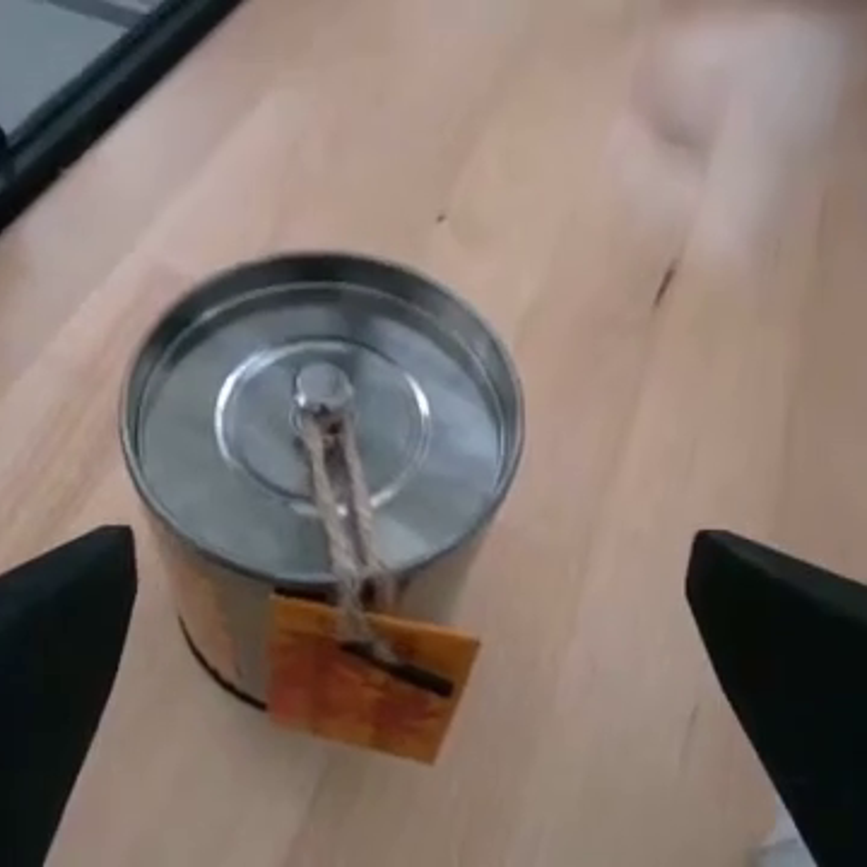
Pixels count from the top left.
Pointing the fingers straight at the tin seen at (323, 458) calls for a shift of 1.5cm left and 0.5cm up.
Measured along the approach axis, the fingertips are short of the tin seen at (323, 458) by 2.6cm.
